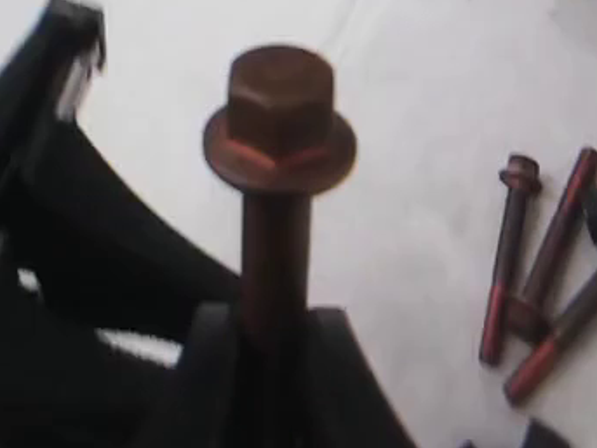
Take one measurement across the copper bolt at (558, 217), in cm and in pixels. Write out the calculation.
True span ≈ 7.8 cm
Edge pixels: (521, 336), (580, 152)
Apparent span = √((580 - 521)² + (336 - 152)²) = 193 px
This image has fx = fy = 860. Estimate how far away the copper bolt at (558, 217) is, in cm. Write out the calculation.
Distance from the camera = focal length × true span / apparent span = 860 × 7.8 / 193 = 34.8 cm
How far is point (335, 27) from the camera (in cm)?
45.0
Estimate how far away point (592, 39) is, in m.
0.375
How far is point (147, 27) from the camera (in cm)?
52.3
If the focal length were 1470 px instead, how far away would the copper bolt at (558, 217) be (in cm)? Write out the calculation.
Distance from the camera = focal length × true span / apparent span = 1470 × 7.8 / 193 = 59.4 cm
